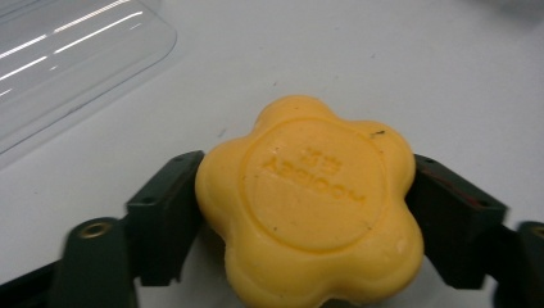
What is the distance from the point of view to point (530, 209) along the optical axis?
13.5 centimetres

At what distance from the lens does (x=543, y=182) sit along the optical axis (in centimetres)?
14.2

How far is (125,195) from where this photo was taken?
12.5 cm

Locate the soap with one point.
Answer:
(308, 205)

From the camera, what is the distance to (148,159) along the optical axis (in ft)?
0.460
